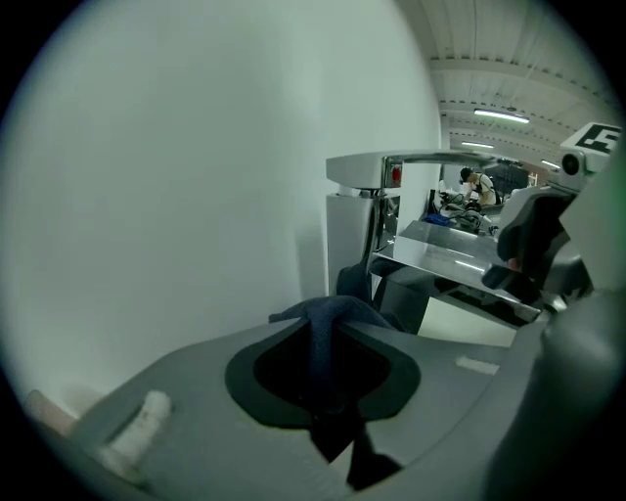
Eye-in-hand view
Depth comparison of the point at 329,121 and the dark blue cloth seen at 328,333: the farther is the point at 329,121.
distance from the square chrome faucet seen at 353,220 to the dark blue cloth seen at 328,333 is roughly 7.9 cm
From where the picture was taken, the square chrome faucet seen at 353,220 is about 9.8 cm away.
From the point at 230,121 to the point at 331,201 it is 9.2 cm.
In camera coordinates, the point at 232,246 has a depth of 10.4 cm.
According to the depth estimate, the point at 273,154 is 10.5 cm from the camera.
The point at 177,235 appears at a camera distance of 7.3 cm.
